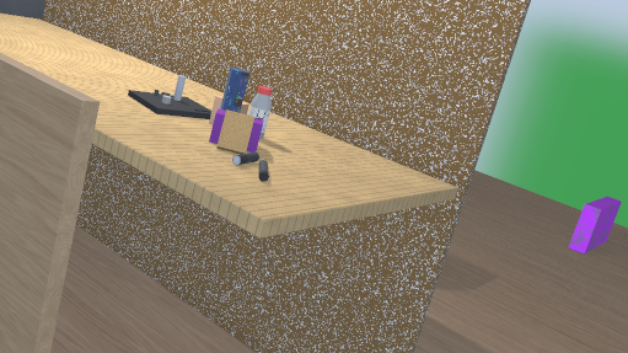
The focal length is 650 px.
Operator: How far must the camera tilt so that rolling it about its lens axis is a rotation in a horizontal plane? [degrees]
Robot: Approx. 76°.
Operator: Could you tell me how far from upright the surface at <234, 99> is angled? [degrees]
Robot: Approx. 0°.
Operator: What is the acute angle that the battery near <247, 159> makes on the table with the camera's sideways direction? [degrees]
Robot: Approx. 64°.
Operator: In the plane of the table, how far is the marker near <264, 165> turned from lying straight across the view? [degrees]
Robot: Approx. 85°.
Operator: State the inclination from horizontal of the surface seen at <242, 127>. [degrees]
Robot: Approx. 59°.
